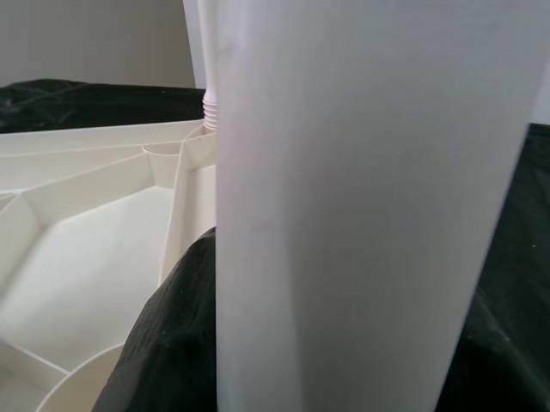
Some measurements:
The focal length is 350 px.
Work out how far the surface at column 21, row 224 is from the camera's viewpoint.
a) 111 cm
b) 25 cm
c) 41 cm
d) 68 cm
b
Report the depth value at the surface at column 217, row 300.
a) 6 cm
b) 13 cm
a
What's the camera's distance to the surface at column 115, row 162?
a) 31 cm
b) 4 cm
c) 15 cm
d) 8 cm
a
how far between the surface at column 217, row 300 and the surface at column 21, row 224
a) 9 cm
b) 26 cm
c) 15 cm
b
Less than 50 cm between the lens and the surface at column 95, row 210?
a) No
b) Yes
b
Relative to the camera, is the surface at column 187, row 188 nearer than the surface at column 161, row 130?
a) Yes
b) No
a
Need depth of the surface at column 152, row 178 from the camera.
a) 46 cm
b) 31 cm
b
